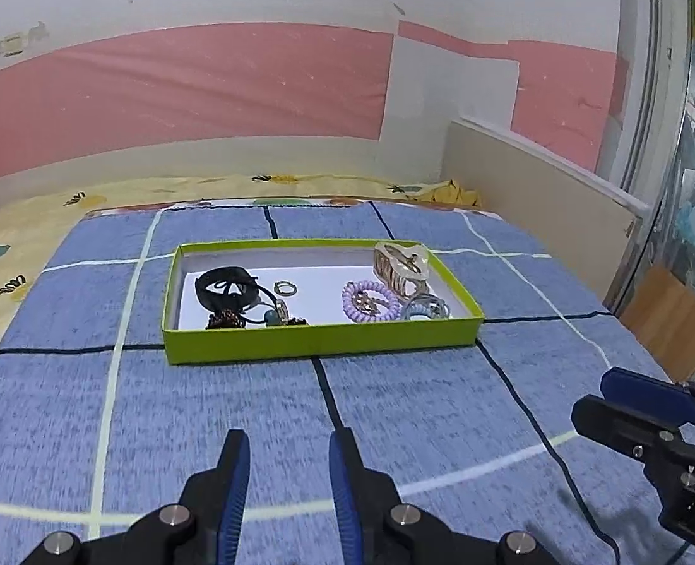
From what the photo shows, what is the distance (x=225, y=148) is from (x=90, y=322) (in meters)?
1.244

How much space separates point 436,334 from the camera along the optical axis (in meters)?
0.334

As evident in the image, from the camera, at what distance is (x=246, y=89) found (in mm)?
1290

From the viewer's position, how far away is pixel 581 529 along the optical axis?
0.196m

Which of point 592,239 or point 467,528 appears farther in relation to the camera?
point 592,239

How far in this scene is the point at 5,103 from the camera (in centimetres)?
95.4

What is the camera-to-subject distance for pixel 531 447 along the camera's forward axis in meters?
0.258

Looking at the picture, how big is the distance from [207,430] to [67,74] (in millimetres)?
1512

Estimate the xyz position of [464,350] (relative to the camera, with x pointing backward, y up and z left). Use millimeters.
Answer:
(-349, -60, -111)

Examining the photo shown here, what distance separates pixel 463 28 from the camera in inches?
53.02

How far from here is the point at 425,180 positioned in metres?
1.669

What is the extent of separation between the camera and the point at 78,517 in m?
0.153

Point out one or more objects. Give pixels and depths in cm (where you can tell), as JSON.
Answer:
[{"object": "blue checked blanket", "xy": [199, 411], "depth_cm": 24.2}, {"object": "black band", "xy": [227, 285]}, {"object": "pale blue coil tie", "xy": [426, 309]}, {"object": "small gold ring", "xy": [285, 288]}, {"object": "lime-green tray", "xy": [325, 339], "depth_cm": 30.1}, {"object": "purple coil hair tie", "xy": [370, 301]}]

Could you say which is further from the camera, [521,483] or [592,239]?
[592,239]

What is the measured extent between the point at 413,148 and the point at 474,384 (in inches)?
56.96

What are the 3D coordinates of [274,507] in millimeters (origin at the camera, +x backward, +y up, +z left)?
(-192, -128, 39)

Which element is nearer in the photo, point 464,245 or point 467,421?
point 467,421

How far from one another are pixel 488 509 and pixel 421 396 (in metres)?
0.105
